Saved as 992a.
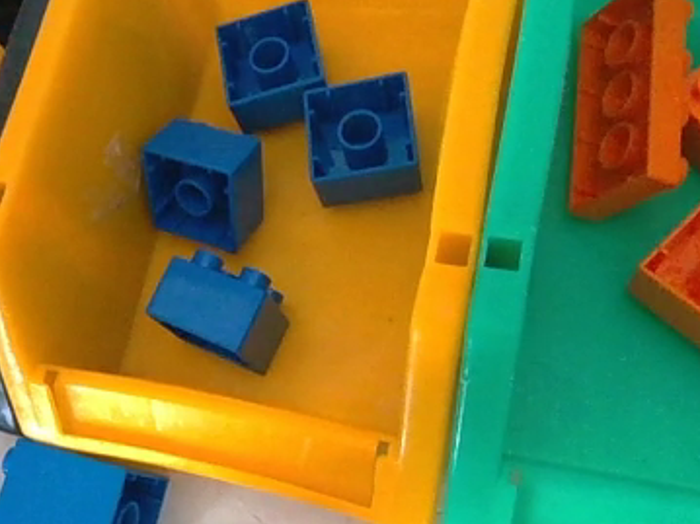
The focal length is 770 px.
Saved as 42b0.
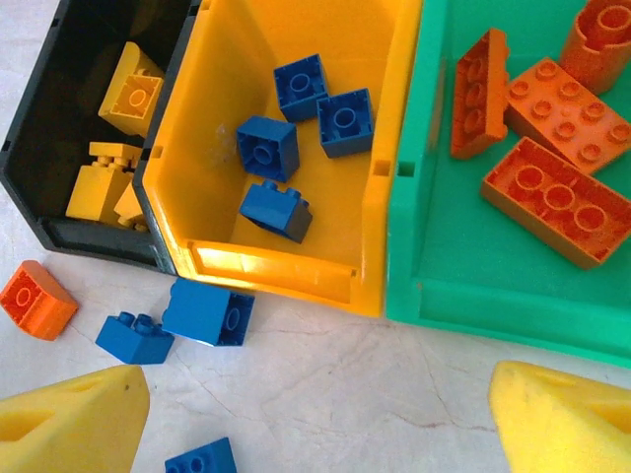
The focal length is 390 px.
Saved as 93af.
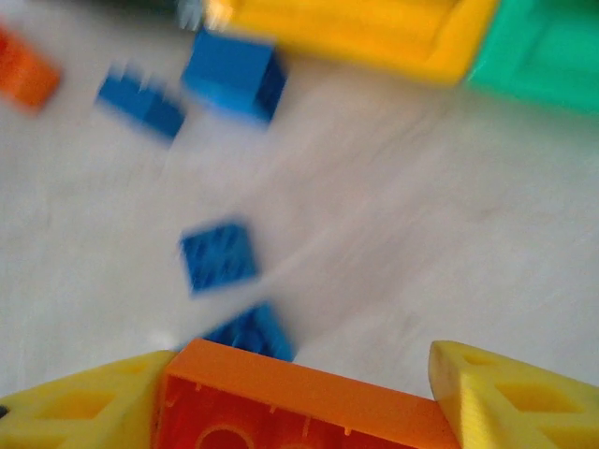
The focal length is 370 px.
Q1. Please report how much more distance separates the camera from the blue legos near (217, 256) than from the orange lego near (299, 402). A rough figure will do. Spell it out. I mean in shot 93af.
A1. One hundred six millimetres

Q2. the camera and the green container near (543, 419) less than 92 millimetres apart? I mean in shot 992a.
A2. No

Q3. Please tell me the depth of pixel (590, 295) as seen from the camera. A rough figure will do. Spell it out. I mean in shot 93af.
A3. One hundred sixty-four millimetres

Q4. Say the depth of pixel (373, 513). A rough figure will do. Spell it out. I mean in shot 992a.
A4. One hundred eighty-seven millimetres

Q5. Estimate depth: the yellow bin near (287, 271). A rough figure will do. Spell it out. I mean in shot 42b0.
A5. One hundred ninety-seven millimetres

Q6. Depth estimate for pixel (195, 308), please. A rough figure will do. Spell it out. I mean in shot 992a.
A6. Two hundred thirteen millimetres

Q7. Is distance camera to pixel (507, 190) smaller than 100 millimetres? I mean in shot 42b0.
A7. No

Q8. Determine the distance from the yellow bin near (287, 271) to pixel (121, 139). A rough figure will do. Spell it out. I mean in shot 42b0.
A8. Two hundred two millimetres

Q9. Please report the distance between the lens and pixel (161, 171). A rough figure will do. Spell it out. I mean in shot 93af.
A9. Two hundred eleven millimetres

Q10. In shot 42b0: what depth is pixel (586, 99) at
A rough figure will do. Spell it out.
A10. One hundred ninety-three millimetres

